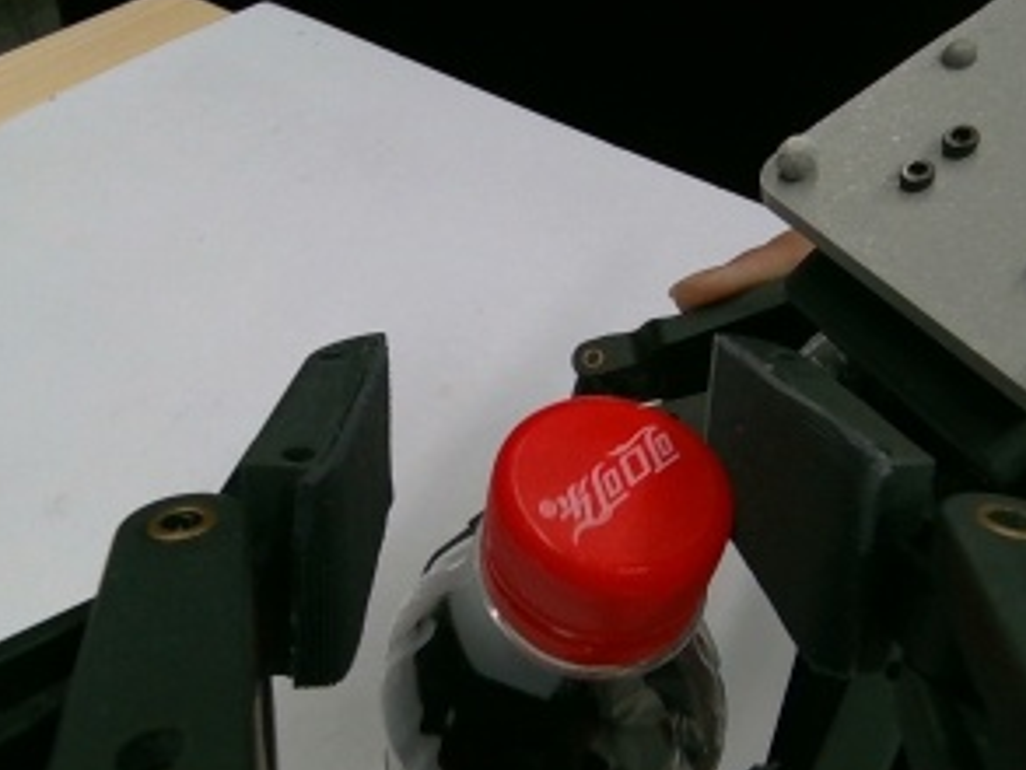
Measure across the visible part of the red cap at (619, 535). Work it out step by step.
Physical span ≈ 2.7 cm
Edge pixels: (489, 508), (718, 557)
Span in the image = sqrt((718 - 489)^2 + (557 - 508)^2) = 234 px
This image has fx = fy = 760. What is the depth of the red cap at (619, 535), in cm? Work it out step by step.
Depth = focal length * physical span / span in the image = 760 * 2.7 / 234 = 8.8 cm
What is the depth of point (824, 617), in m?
0.083
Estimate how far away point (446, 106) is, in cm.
50.8
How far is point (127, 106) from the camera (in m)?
0.449
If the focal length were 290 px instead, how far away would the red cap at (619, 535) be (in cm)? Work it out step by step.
Depth = focal length * physical span / span in the image = 290 * 2.7 / 234 = 3.3 cm
